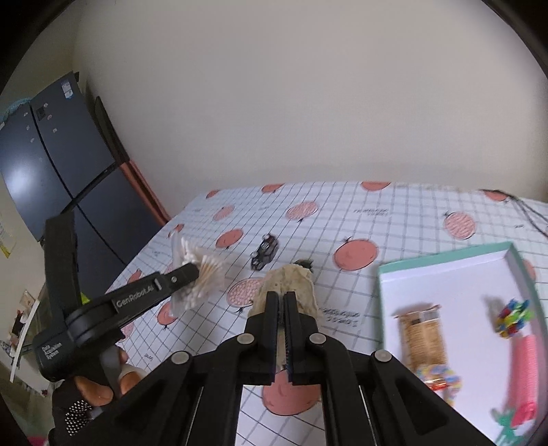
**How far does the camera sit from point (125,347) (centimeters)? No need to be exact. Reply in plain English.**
In this image, the depth of point (125,347) is roughly 33 cm.

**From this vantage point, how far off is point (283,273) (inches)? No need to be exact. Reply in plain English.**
From the viewpoint of this photo, point (283,273) is 6 in away.

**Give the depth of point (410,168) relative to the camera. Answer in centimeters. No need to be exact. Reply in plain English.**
From the lens, point (410,168) is about 37 cm away.

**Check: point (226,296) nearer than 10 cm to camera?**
No.

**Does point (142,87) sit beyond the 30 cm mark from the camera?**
Yes.

